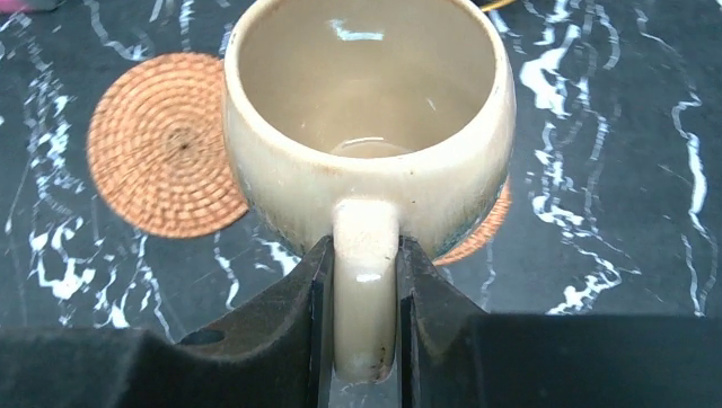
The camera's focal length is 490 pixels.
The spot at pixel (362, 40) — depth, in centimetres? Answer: 18.3cm
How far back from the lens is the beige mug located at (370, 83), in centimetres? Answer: 19.5cm
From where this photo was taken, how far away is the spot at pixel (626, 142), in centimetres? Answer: 28.7cm
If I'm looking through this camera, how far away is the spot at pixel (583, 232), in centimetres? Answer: 28.7cm
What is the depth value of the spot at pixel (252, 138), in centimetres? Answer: 14.2cm
